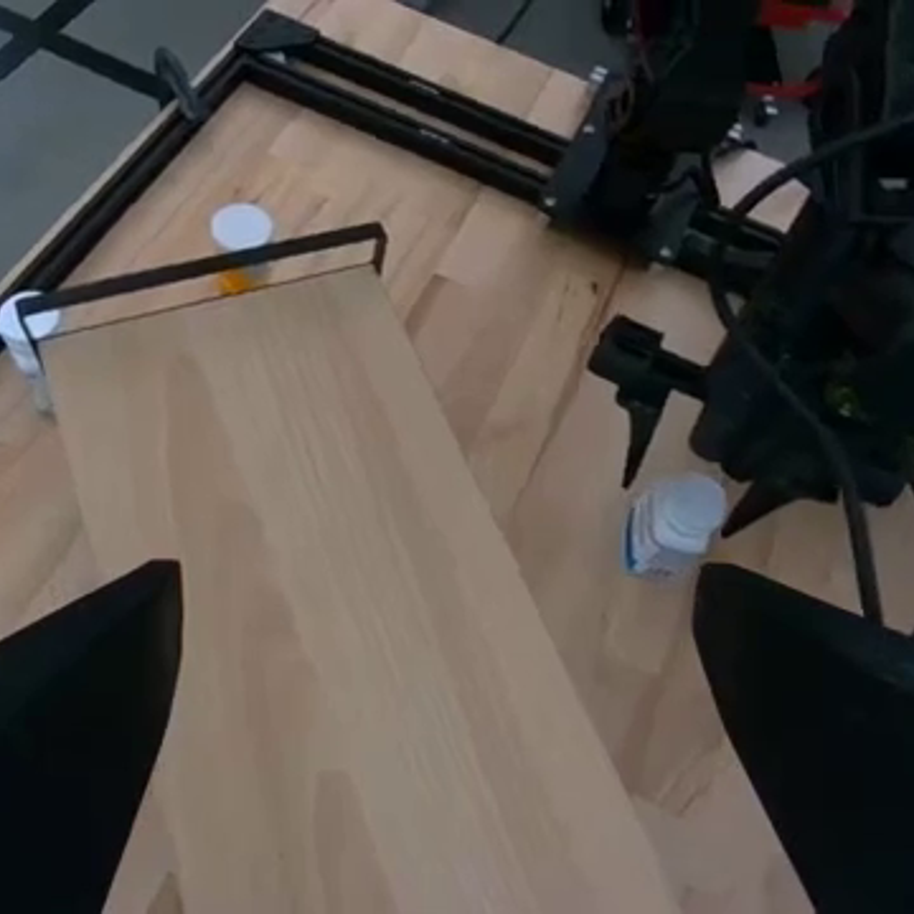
The smaller white bottle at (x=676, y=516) sits, compared with the white cap at (x=242, y=227), to the right in the photo.
The answer for where the smaller white bottle is vertically in the image relative to the white cap at (x=242, y=227) is down.
